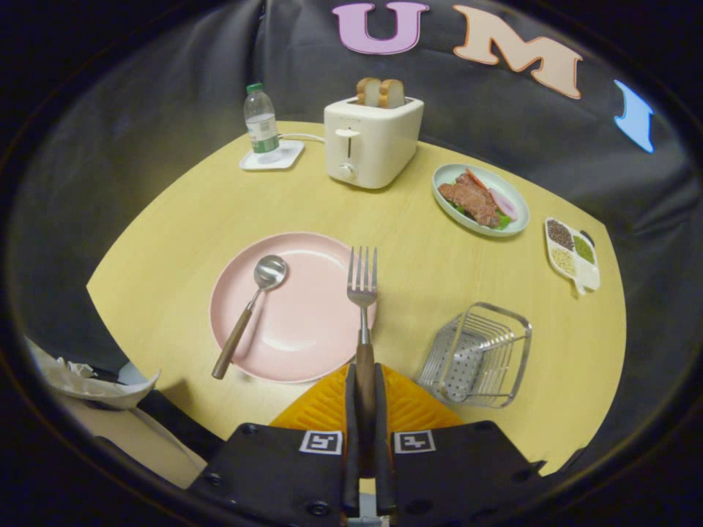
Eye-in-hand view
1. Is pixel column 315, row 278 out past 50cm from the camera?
No.
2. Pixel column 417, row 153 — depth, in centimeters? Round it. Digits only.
50
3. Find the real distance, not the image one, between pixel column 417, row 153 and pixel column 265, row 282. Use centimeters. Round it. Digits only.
46
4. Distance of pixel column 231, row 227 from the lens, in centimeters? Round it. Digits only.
38
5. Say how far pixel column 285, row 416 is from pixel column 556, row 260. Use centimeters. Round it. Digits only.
46
